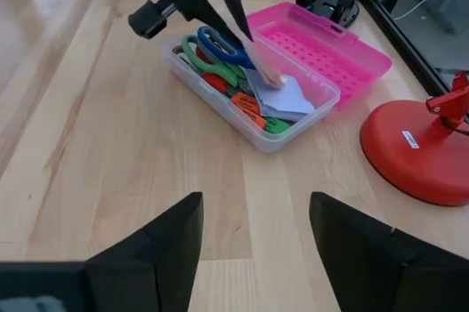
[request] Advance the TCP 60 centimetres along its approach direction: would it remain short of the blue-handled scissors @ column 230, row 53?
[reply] No.
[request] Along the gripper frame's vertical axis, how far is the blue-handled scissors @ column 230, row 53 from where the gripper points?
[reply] Up 4.6 centimetres.
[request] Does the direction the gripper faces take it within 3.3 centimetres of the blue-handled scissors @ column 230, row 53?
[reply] No.
